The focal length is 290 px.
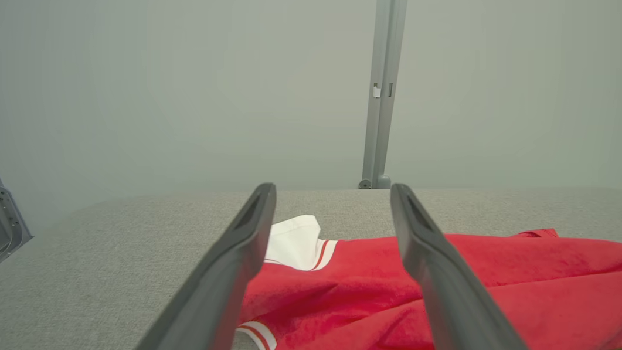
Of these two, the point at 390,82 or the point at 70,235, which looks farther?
the point at 390,82

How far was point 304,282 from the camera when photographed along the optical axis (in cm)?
21.7

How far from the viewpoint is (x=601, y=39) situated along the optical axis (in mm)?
670

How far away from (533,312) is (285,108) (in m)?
0.622

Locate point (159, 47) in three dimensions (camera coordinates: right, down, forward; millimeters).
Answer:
(-335, -283, 642)

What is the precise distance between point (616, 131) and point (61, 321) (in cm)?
127.9

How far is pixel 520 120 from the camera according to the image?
75.8 cm

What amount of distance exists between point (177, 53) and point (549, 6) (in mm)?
880

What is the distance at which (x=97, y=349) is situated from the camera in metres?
0.231

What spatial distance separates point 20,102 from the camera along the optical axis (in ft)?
2.211

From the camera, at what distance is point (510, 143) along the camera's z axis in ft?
2.578

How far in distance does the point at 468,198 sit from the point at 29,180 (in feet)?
3.438

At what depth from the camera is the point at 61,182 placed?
76.5 centimetres

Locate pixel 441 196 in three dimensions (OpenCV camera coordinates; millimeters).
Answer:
(218, 35, 468)

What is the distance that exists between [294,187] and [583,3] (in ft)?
2.811

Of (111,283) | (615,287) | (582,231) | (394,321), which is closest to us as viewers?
(394,321)

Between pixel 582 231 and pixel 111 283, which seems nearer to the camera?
pixel 111 283

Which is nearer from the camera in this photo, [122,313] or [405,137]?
[122,313]

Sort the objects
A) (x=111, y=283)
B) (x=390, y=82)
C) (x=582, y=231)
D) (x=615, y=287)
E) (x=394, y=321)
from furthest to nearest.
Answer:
(x=390, y=82), (x=582, y=231), (x=111, y=283), (x=615, y=287), (x=394, y=321)

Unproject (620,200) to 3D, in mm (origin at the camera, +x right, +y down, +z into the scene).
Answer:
(558, 46, 468)

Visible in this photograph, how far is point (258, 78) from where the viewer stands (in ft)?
2.231

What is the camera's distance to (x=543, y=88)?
72.1 cm

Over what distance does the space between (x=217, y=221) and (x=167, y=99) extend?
17.32 inches
